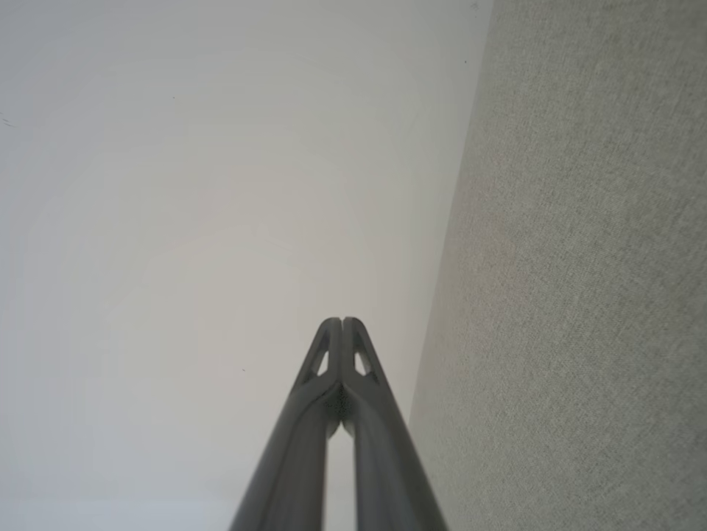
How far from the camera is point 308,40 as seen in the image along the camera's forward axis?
0.472 m

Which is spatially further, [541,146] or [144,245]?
[144,245]

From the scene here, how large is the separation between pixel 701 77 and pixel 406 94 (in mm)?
423

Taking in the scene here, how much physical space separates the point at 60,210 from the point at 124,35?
0.264 metres

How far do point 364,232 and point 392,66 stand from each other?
0.236 meters

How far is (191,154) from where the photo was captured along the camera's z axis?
504 millimetres

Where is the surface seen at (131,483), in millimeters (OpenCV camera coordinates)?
(-463, 455, 726)

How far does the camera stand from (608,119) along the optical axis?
6.64 inches

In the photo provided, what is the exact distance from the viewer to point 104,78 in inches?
17.89

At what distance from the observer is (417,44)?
490 mm

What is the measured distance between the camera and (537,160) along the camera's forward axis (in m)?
0.225

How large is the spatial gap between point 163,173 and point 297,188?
0.634 ft

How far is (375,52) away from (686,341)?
48.2 centimetres

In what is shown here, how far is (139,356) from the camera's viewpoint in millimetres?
617

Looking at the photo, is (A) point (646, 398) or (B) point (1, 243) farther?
(B) point (1, 243)

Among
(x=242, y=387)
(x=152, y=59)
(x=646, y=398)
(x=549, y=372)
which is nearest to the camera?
(x=646, y=398)

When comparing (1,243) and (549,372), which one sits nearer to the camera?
(549,372)

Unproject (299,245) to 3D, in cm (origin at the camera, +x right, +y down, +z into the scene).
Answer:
(-8.5, -3.0, 56.9)

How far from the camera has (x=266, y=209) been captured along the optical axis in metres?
0.550

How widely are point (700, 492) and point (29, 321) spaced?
30.91 inches

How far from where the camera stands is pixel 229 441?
2.301 ft

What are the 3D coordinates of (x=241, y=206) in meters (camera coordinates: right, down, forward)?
(-0.169, -0.090, 0.544)

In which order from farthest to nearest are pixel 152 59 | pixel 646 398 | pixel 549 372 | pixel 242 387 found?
pixel 242 387 > pixel 152 59 > pixel 549 372 > pixel 646 398
